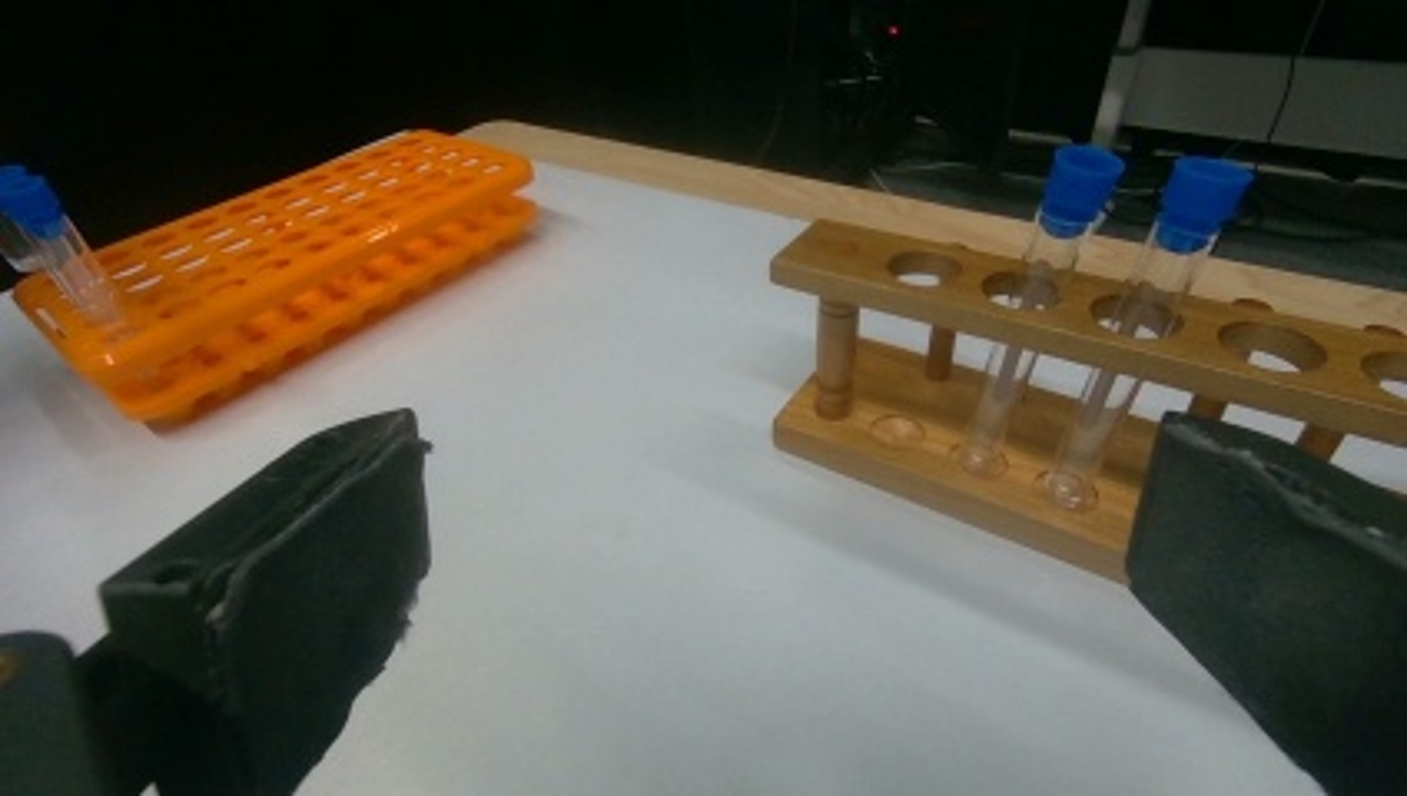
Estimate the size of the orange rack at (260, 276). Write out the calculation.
Real size ≈ 23.1 cm
Edges: (72, 362), (526, 184)
Size in the image = √((526 − 72)² + (362 − 184)²) = 488 px
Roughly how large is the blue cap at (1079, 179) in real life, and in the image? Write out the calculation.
Real size ≈ 2.4 cm
Edges: (1053, 233), (1096, 147)
Size in the image = √((1096 − 1053)² + (233 − 147)²) = 96 px
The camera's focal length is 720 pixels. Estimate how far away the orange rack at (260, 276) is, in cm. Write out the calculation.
Depth = focal length × real size / size in the image = 720 × 23.1 / 488 = 34.1 cm
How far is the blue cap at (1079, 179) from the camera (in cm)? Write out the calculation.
Depth = focal length × real size / size in the image = 720 × 2.4 / 96 = 18.0 cm
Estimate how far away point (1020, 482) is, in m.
0.246
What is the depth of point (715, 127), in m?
1.618
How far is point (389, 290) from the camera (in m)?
0.385
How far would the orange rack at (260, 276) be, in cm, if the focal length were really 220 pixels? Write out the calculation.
Depth = focal length × real size / size in the image = 220 × 23.1 / 488 = 10.4 cm
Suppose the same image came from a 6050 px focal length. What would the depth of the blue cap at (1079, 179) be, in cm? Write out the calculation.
Depth = focal length × real size / size in the image = 6050 × 2.4 / 96 = 151.2 cm
